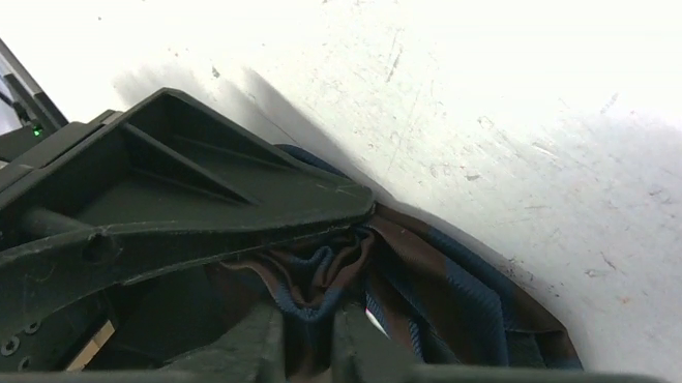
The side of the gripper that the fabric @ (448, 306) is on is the right.
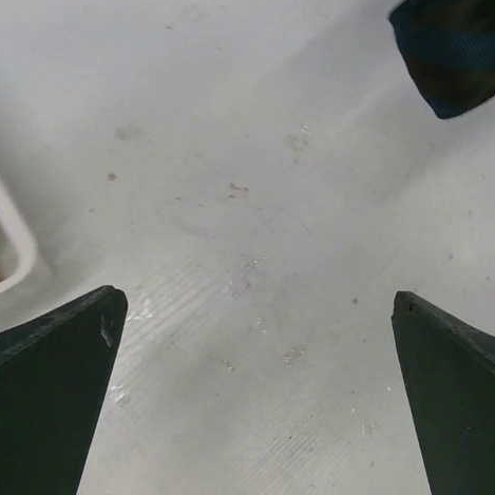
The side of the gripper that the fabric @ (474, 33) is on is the right.
